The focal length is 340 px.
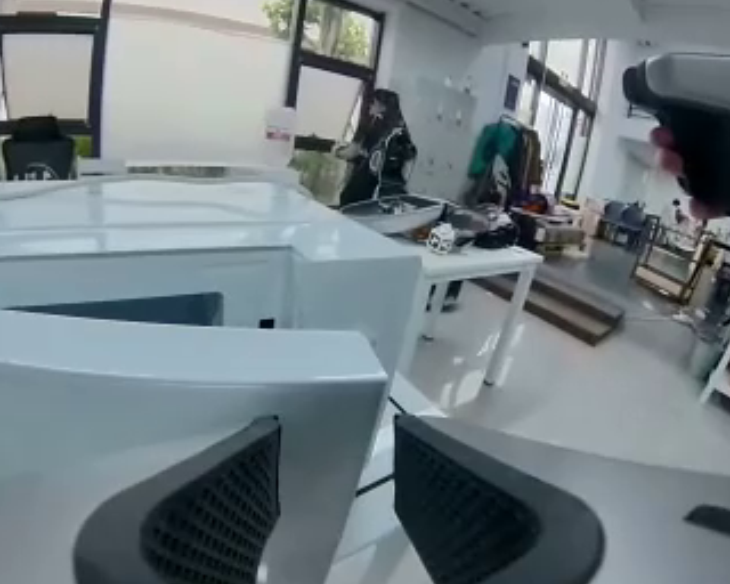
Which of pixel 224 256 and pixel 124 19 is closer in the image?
pixel 224 256

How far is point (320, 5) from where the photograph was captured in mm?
2631

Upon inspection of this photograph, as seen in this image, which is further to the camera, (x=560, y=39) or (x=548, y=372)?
(x=560, y=39)

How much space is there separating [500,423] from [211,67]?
3.414 m

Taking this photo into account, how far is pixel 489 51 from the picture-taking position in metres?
3.652

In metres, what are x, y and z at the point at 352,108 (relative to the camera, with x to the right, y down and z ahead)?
(-0.115, -1.962, 3.353)

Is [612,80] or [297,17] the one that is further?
[612,80]

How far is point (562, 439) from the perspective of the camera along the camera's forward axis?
64.06 inches

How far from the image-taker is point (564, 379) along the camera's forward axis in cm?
208.0

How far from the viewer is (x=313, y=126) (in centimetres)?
323.5

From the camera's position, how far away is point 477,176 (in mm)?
4152

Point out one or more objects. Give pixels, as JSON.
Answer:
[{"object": "door", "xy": [67, 393]}]

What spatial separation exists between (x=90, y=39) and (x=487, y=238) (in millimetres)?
3231

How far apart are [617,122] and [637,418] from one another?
19.880ft

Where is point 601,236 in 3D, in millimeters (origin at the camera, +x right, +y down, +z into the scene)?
(4612, -981, 5991)

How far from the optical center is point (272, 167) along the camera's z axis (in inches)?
102.45

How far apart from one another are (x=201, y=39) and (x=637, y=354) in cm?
451.1

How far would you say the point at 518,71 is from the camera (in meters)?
4.050
